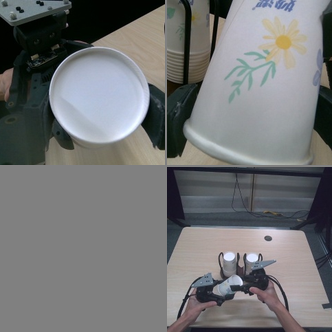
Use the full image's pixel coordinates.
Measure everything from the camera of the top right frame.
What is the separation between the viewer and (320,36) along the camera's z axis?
0.066m

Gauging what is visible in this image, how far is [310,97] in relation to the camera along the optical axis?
0.186ft

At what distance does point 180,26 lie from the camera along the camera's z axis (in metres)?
0.165

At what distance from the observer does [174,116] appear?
62mm

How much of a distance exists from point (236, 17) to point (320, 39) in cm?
3.7

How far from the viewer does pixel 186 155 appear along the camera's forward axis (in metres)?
0.149

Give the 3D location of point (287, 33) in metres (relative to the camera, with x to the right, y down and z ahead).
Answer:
(0.013, -0.017, 0.054)

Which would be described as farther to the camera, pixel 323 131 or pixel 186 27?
pixel 186 27

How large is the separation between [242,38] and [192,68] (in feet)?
0.513

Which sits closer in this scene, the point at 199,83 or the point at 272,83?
the point at 272,83

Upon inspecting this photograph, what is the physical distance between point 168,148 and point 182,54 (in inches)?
5.76

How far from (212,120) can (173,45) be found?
0.514ft

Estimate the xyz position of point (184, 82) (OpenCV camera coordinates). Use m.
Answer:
(-0.092, -0.001, 0.203)

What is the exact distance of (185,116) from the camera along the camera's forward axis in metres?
0.070

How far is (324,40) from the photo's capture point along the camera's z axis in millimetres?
70

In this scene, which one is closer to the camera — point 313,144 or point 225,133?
point 225,133

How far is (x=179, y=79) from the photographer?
20.3cm

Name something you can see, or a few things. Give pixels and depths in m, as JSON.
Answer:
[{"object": "cup", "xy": [261, 86], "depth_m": 0.052}]
